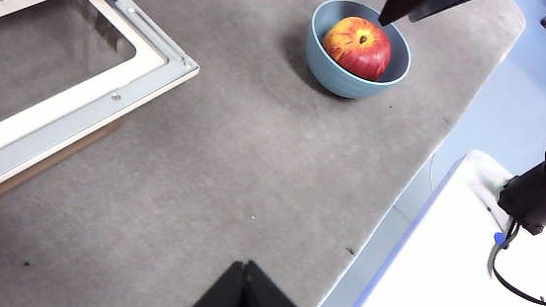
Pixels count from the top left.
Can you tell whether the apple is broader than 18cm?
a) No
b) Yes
a) No
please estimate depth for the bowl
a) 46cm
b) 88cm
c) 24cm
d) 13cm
a) 46cm
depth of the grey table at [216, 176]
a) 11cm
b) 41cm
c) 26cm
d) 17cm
b) 41cm
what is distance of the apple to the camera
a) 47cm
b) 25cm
a) 47cm
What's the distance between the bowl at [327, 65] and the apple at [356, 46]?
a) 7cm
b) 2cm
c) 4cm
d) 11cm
c) 4cm
